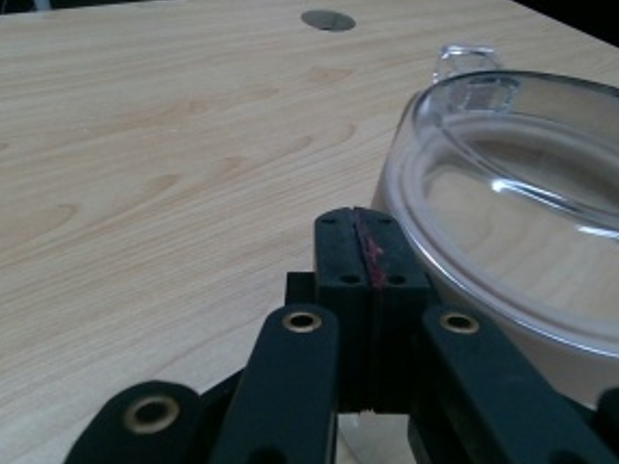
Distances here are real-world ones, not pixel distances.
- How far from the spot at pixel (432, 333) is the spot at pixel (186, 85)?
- 10.9 in
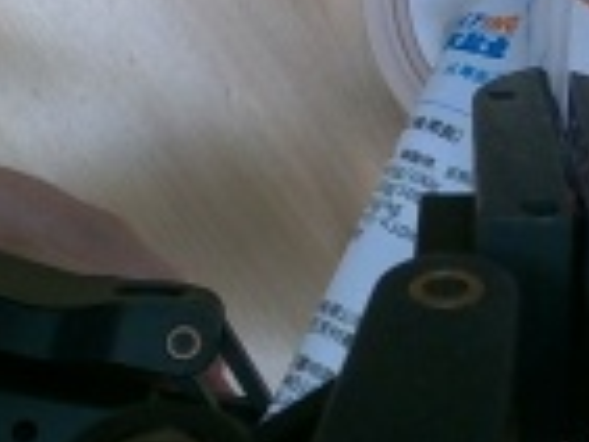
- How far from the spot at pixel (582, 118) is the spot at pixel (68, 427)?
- 3.3 in
